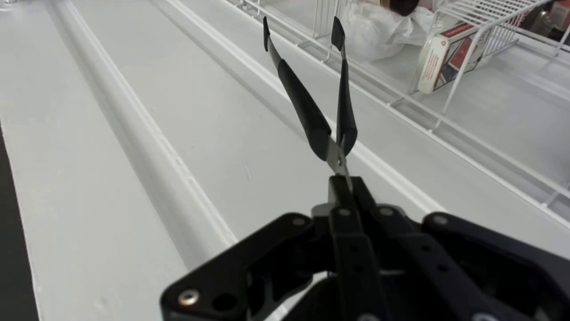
[request] Let me know the depth of the spot at [325, 195]. I need it in centimetres. Just the number.
[reply] 33.2
[request] Camera distance of the box near [449, 57] (centimetres)? Just the number.
[reply] 34.6
[request] Is the spot at [103, 137] or the spot at [371, 49] the nearer one?
[reply] spot at [103, 137]
[request] For the log: distance between the spot at [103, 137] and the box near [449, 57] (centimetres)? Just the number.
[reply] 40.3
[request] Tell me how far into the scene the spot at [79, 174] sits, measured from the camera. I need it in centimetres. Just the number.
[reply] 35.0
[request] Give me the direct distance from the spot at [70, 232] to the spot at [32, 88]. I need it in centimetres. Just the number.
[reply] 27.7
[request] Given 20 centimetres, is the spot at [70, 232] nearer the camera than that? (Y/N)
[reply] N
[request] I'd like the distance from the camera to the spot at [435, 203]. I need it in centimetres. Just the number.
[reply] 32.6
